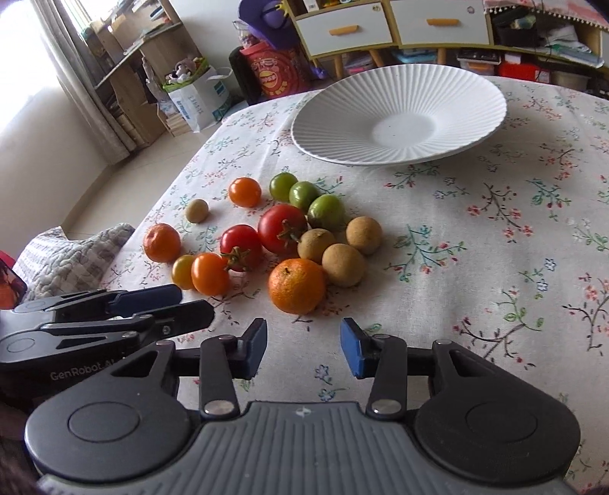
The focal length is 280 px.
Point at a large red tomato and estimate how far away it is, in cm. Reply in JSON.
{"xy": [282, 225], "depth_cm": 20.0}
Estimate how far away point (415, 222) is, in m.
0.191
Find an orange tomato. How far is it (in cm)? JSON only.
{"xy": [208, 272], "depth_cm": 21.1}
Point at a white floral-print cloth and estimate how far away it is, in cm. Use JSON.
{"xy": [491, 258], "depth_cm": 15.5}
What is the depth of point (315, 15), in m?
0.808
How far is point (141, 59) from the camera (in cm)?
132.9
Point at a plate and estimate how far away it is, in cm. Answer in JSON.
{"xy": [407, 114], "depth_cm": 26.4}
